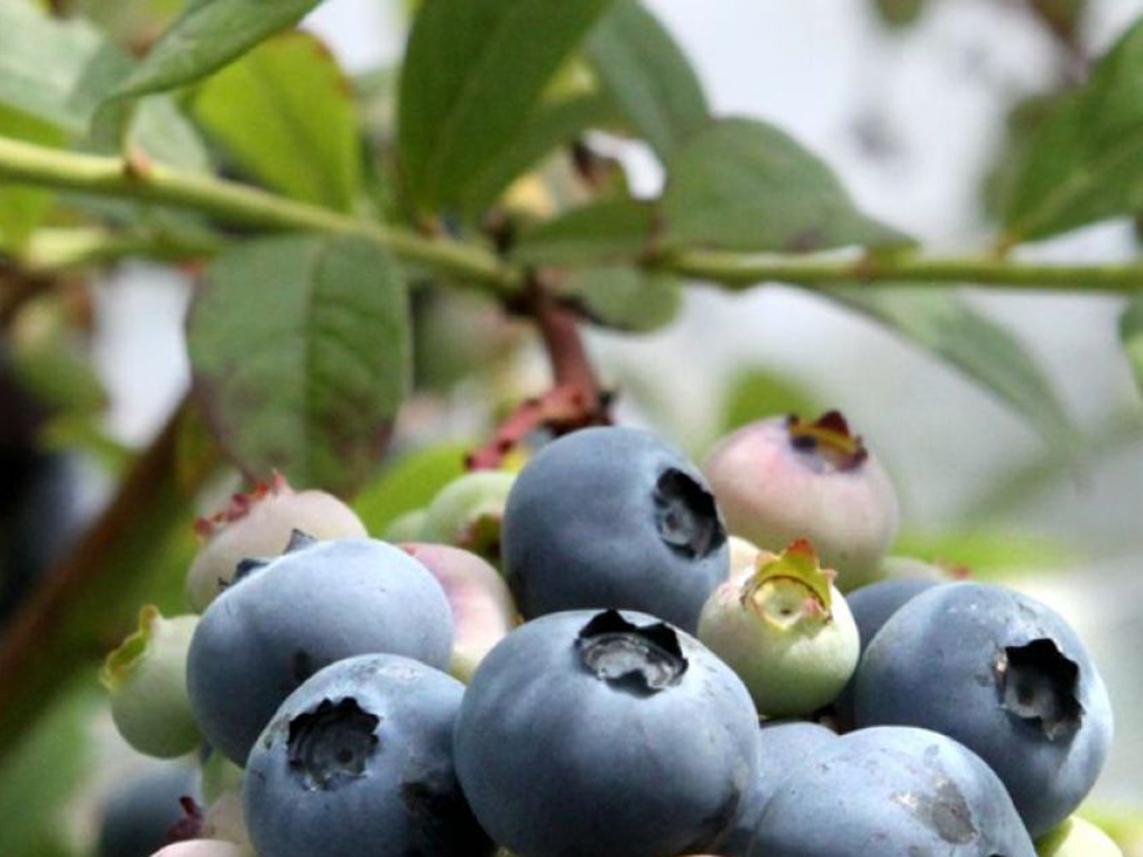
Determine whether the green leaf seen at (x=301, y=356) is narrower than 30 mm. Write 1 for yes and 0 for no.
1
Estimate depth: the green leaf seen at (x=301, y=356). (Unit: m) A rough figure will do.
About 0.25 m.
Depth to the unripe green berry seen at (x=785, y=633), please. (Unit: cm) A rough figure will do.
That's 20 cm.
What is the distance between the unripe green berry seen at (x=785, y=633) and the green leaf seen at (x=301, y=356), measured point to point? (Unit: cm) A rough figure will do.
~6 cm
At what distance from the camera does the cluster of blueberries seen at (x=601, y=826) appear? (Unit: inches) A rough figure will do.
I'd say 7 in.
